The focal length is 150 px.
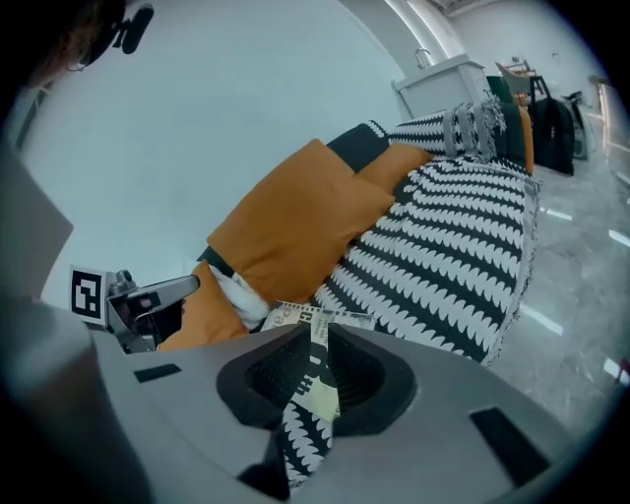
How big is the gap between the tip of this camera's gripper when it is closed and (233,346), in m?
0.056

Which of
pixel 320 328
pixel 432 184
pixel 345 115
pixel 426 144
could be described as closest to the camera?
pixel 320 328

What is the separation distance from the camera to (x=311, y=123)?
20.80 inches

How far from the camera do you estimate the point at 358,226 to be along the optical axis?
14.85 inches

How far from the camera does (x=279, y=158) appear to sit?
0.537 metres

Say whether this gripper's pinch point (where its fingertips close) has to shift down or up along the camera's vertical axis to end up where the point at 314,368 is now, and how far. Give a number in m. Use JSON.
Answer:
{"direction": "down", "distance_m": 0.133}

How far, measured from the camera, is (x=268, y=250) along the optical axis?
0.378 m

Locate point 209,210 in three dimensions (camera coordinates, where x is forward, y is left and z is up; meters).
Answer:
(0.499, 0.419, 0.161)

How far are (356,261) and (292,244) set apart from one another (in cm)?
16.5

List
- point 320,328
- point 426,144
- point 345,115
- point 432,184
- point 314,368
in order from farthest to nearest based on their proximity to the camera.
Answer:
point 345,115, point 426,144, point 432,184, point 320,328, point 314,368

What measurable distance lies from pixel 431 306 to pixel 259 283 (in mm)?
402

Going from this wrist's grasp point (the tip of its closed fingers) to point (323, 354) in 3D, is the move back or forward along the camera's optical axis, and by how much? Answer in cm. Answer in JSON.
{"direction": "forward", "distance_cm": 10.4}

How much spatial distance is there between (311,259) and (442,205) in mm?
360

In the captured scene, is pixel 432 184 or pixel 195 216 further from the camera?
pixel 195 216

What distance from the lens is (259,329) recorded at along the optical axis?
0.420m

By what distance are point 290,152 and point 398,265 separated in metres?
0.579

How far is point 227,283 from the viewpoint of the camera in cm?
45.2

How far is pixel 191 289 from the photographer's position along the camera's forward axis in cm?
17.8

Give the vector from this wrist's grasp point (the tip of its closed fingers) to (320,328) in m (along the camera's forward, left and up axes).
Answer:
(0.141, -0.014, -0.085)

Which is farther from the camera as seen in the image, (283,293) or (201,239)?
(201,239)

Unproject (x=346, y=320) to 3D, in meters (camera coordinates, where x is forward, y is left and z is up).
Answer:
(0.232, -0.049, -0.116)

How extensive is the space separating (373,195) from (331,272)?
0.247 metres

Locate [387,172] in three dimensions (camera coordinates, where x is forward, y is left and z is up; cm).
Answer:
(47.0, -25.5, 28.3)

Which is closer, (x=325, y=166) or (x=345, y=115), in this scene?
(x=325, y=166)

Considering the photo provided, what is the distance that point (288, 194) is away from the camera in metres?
0.388

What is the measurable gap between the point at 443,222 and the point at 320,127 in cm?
61.8

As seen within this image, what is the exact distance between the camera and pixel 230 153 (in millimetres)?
464
